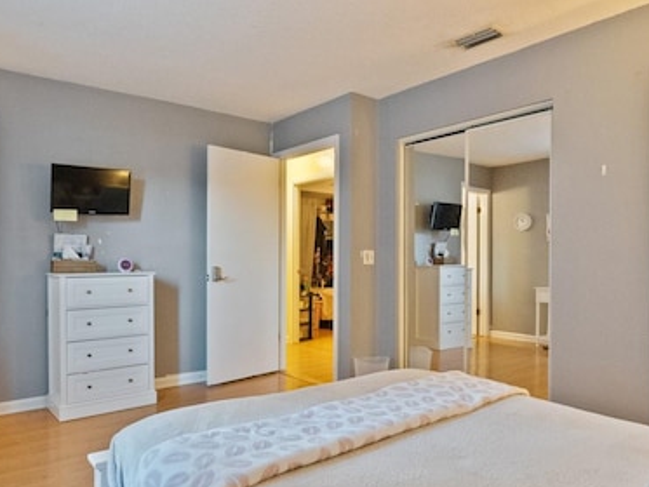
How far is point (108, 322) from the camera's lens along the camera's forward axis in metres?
3.48

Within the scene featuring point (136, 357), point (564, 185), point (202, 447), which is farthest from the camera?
point (136, 357)

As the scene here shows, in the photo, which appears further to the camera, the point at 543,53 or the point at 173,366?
the point at 173,366

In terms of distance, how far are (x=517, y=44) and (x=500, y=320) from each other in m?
1.90

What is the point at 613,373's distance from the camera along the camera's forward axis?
108 inches

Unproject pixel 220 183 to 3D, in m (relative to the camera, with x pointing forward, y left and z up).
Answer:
(4.23, 0.90, 0.50)

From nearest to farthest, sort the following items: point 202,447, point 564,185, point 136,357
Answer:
point 202,447
point 564,185
point 136,357

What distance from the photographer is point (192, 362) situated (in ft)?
14.1

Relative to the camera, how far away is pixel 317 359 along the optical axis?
17.7ft

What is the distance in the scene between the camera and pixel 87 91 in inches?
150

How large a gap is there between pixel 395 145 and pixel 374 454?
3.09 m

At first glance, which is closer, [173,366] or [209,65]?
[209,65]

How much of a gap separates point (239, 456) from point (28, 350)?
3065mm

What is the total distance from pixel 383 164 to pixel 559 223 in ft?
5.03

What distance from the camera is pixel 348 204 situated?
3964mm

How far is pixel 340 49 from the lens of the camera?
3214mm

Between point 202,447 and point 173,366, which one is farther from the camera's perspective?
point 173,366

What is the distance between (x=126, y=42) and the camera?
304 centimetres

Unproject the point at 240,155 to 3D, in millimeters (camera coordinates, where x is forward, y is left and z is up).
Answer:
(4372, 745, 758)

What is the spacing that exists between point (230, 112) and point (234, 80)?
833 millimetres

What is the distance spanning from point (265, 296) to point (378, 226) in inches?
48.9

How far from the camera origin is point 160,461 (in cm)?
114

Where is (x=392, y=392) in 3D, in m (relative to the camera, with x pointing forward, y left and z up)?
(1.74, -0.24, -0.53)
